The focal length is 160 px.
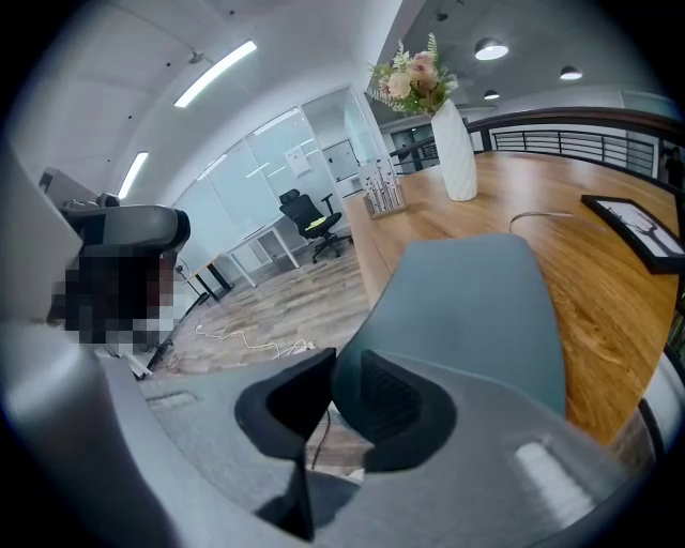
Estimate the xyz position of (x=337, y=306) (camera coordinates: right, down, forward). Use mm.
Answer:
(-74, 324, 1444)

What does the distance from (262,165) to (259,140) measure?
465mm

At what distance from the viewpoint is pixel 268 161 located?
96.14 inches

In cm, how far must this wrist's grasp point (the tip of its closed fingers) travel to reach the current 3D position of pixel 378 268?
14.6

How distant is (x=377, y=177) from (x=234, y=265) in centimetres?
375.2

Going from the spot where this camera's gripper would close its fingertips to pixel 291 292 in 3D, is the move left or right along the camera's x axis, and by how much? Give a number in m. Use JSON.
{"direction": "left", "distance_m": 0.678}

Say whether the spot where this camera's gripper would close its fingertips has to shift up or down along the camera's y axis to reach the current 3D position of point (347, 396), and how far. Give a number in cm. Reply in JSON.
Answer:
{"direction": "down", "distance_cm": 3.3}

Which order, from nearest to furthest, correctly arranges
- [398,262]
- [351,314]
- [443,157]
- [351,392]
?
[351,392], [398,262], [443,157], [351,314]

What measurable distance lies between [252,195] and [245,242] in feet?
3.62

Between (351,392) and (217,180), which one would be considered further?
(217,180)

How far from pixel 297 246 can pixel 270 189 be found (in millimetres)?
1207

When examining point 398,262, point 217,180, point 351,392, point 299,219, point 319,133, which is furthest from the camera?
point 319,133

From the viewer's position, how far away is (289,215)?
2235 millimetres

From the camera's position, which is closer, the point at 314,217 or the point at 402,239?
the point at 402,239

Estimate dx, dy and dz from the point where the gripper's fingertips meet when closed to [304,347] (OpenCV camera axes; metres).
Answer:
(-0.324, 0.560, 1.100)

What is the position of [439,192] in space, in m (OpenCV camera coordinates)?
(0.256, -0.216, 0.384)

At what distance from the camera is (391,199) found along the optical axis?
1.244 ft

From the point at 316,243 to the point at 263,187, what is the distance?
1.47 metres

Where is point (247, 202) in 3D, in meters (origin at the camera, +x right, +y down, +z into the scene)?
(-1.908, -1.325, 2.739)

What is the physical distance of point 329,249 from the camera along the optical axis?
2553 mm

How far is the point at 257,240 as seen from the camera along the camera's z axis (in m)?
3.03

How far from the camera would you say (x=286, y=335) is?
4.569ft

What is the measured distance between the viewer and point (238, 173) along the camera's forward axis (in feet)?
8.08

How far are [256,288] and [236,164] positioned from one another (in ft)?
7.76

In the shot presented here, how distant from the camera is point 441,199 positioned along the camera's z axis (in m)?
0.33

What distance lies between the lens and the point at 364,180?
37.9 centimetres

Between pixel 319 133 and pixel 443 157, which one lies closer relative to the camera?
pixel 443 157
